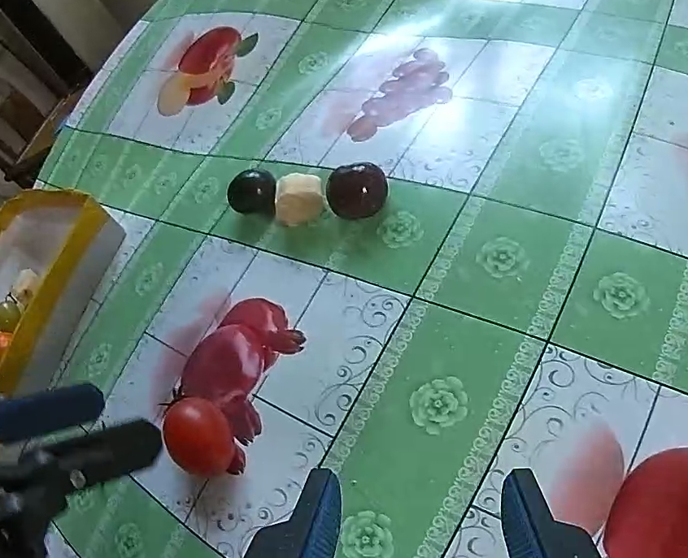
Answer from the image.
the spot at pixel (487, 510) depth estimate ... 157 millimeters
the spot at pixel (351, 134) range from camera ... 291 millimeters
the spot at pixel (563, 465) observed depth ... 154 millimeters
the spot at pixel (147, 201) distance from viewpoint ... 352 millimeters
